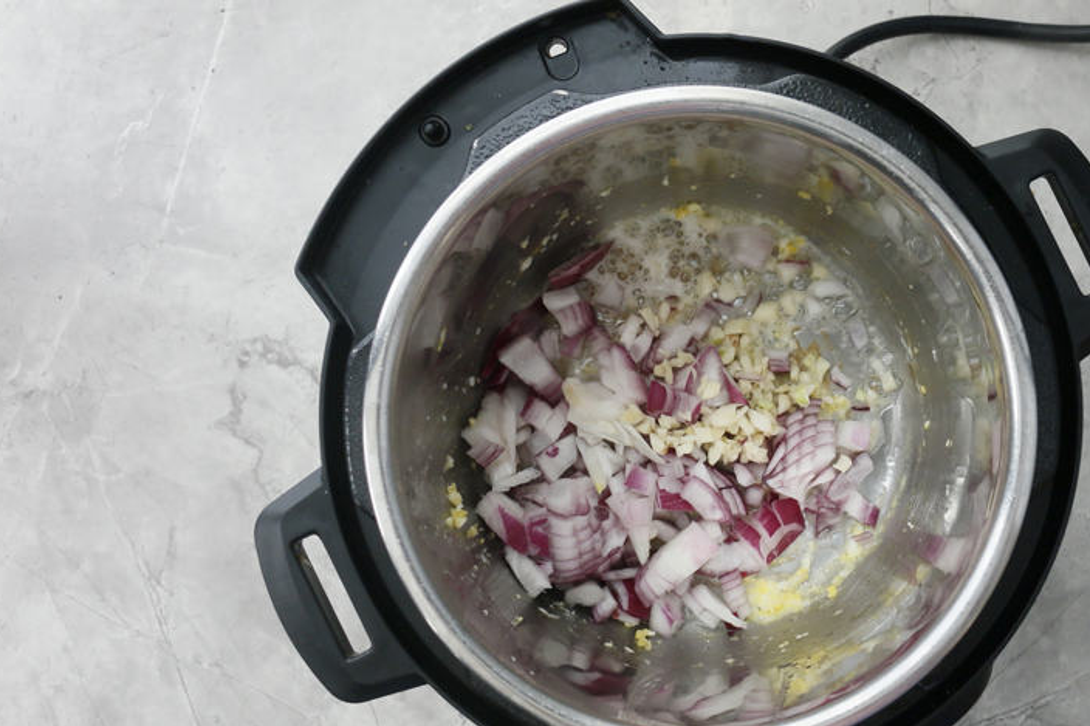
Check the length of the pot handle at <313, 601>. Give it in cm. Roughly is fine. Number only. 8
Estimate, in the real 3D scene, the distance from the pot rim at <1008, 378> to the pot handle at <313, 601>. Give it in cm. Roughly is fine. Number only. 26
